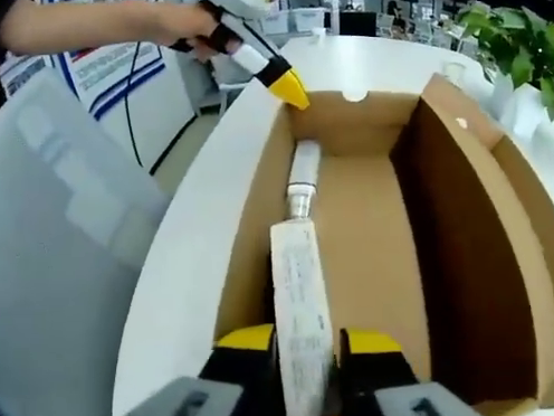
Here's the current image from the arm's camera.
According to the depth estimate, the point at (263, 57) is 19.4 cm from the camera.
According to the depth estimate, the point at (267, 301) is 15.7 cm from the camera.
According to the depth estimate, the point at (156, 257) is 23.1 cm from the camera.
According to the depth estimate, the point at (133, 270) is 23.8 cm from the camera.
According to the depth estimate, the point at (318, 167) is 24.6 cm from the camera.
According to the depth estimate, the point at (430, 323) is 13.6 cm from the camera.
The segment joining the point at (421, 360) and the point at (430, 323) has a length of 3.1 cm.
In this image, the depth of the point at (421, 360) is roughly 12.0 cm.
